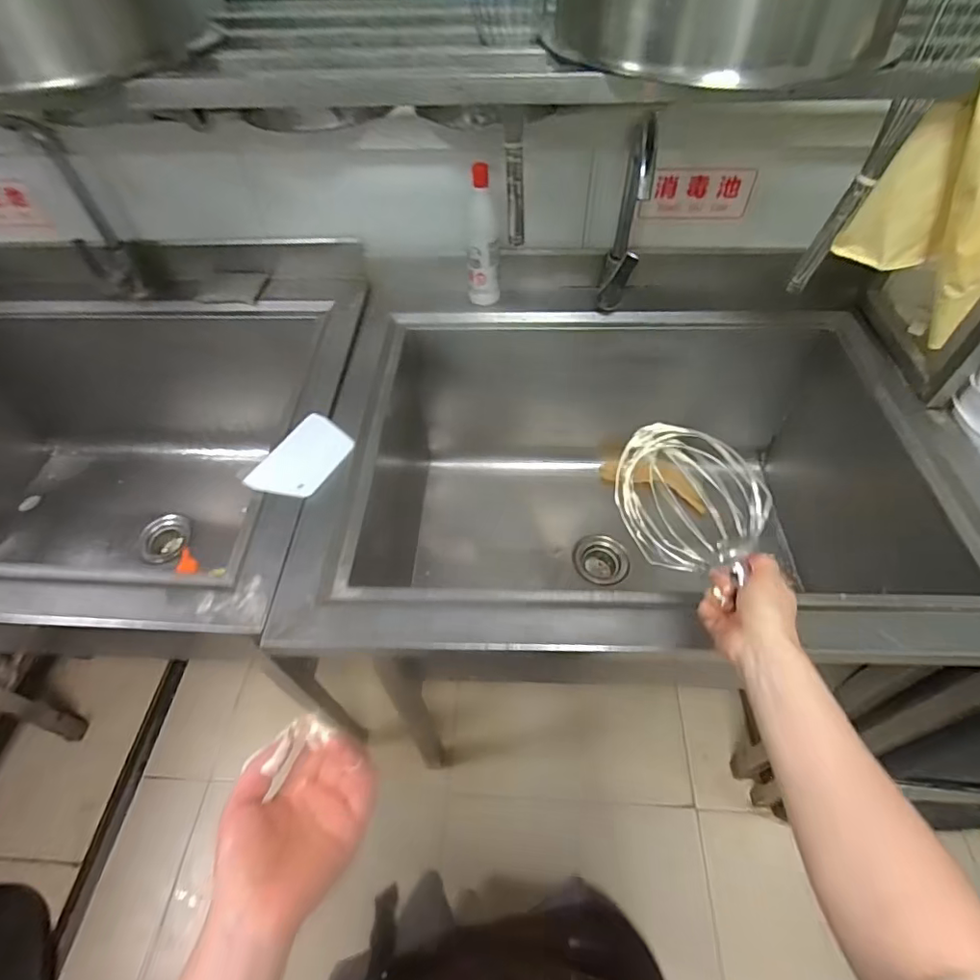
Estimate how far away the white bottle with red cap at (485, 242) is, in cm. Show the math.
Opposite edges: (480, 161), (484, 306)
Physical span ≈ 25.6 cm
Span in pixels = √((484 − 480)² + (306 − 161)²) = 145 px
Focal length ≈ 540 px
Depth = focal length × physical span / span in pixels = 540 × 25.6 / 145 = 95.3 cm
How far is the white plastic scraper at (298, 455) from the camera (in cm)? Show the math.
Opposite edges: (256, 491), (329, 419)
Physical span ≈ 15.0 cm
Span in pixels = √((329 − 256)² + (491 − 419)²) = 103 px
Depth = focal length × physical span / span in pixels = 540 × 15.0 / 103 = 78.6 cm
